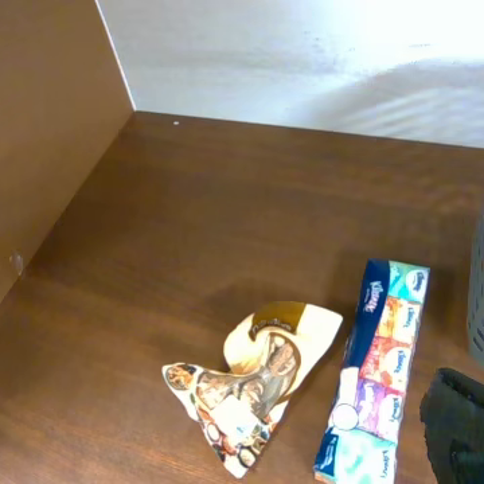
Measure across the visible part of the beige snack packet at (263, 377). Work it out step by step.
Actual size ≈ 19.8 cm
Opposite edges: (199, 423), (339, 325)
Apparent size = √((339 − 199)² + (423 − 325)²) = 171 px
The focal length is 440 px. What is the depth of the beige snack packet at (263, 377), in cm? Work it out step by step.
Distance = focal length × actual size ÷ apparent size = 440 × 19.8 ÷ 171 = 50.9 cm
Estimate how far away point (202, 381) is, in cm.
49.7
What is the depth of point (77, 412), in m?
0.560
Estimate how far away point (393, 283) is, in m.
0.524
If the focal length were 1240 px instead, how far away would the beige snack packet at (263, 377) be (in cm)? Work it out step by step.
Distance = focal length × actual size ÷ apparent size = 1240 × 19.8 ÷ 171 = 143.6 cm
